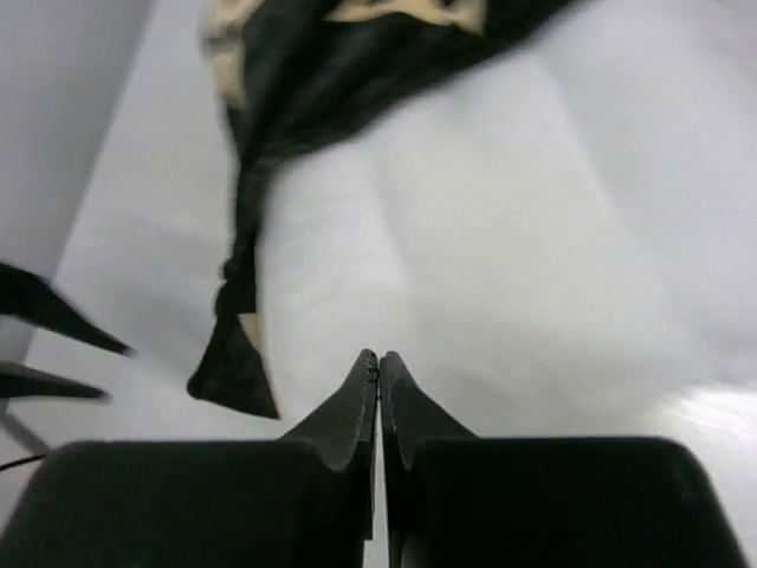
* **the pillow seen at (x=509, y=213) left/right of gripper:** Right
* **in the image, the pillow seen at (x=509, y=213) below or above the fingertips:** Above
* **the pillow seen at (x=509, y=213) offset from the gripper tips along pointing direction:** 0.13 m
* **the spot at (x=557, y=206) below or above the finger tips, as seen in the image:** Above
